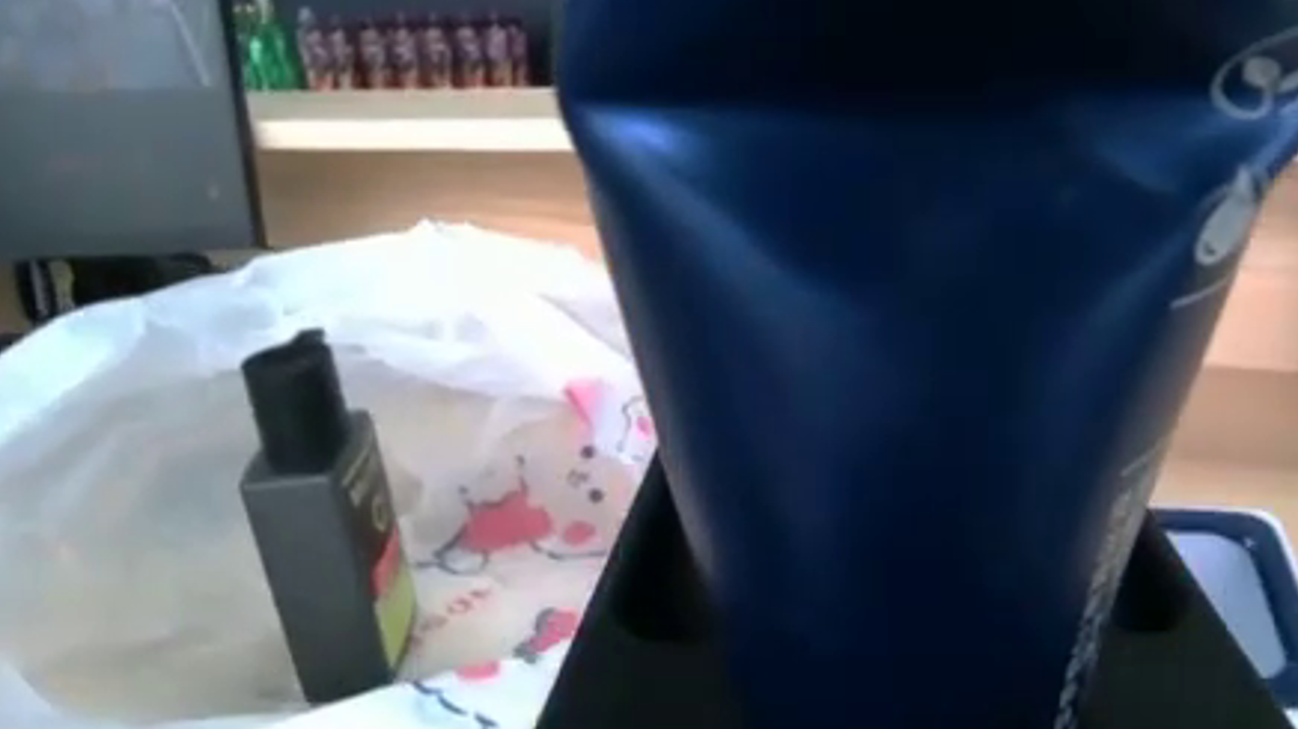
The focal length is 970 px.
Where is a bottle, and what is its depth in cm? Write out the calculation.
Location: (317, 501)
Edges: (253, 533), (392, 498)
Size in pixels = √((392 - 253)² + (533 - 498)²) = 143 px
Physical size ≈ 5.3 cm
Depth = focal length × physical size / size in pixels = 970 × 5.3 / 143 = 36.0 cm
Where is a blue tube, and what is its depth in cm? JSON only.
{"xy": [948, 78], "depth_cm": 4.5}
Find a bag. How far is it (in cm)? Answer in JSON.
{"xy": [78, 721], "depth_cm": 31.2}
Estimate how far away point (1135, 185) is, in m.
0.045
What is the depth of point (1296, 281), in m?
0.589
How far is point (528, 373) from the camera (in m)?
0.474
